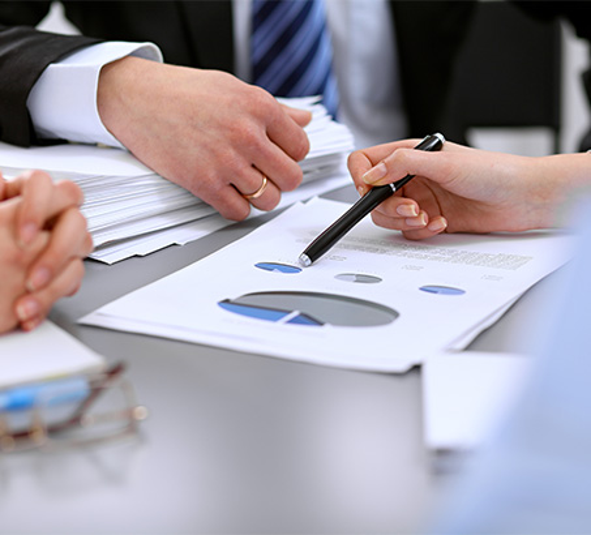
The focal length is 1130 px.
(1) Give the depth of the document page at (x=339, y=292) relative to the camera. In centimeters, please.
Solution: Around 66 cm.
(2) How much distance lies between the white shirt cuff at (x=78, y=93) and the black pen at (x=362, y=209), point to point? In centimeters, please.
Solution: It comes to 24 cm.
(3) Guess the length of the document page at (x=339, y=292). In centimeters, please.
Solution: About 28 cm.
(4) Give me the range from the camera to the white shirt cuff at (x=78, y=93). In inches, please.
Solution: Close to 33 in.
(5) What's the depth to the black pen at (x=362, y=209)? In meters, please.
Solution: 0.75 m, roughly.
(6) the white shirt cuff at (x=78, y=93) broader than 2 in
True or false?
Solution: true
